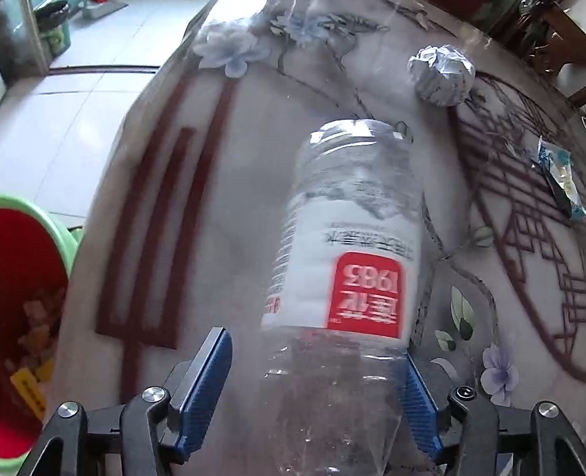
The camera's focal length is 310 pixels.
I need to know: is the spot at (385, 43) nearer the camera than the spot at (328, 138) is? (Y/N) N
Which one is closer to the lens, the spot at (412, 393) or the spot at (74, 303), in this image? the spot at (412, 393)
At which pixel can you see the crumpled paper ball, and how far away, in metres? (441, 75), 0.212 meters
